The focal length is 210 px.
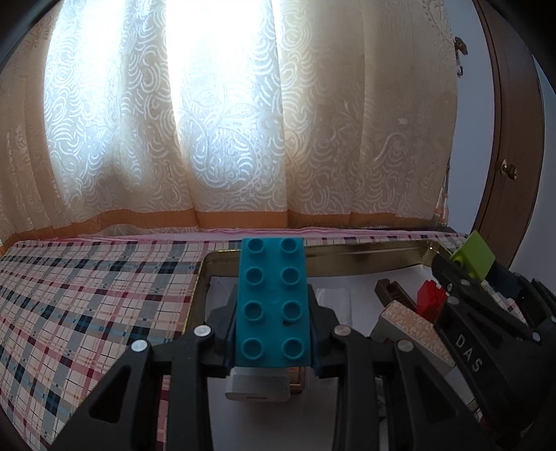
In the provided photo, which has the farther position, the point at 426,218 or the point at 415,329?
the point at 426,218

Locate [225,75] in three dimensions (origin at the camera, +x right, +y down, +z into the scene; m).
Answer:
(-0.057, -0.197, 0.198)

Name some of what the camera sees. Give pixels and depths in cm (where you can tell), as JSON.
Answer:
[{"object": "green brick", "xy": [474, 255]}, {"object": "grey-white box", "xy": [259, 383], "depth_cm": 9.8}, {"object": "plaid tablecloth", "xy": [86, 305]}, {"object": "gold-rimmed tray", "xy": [365, 251], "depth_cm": 22.4}, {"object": "teal studded brick", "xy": [272, 301], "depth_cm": 8.7}]

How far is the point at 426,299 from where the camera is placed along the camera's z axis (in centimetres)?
15.2

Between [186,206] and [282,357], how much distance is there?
0.285 meters

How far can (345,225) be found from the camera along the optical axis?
346mm

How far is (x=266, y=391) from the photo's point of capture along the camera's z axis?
0.310 ft

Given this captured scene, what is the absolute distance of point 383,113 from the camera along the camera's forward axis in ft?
0.773

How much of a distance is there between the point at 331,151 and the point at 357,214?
0.402ft

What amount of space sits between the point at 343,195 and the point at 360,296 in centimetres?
16.7

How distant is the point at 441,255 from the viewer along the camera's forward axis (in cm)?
11.9

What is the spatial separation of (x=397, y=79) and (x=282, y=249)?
0.307 meters

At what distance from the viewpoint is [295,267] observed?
0.307 ft

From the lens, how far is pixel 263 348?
0.243 feet

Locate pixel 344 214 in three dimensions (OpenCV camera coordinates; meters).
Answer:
(0.119, -0.038, 0.334)

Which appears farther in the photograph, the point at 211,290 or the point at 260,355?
the point at 211,290

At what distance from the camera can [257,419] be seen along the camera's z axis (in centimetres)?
10.6

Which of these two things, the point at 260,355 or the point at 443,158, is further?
the point at 443,158
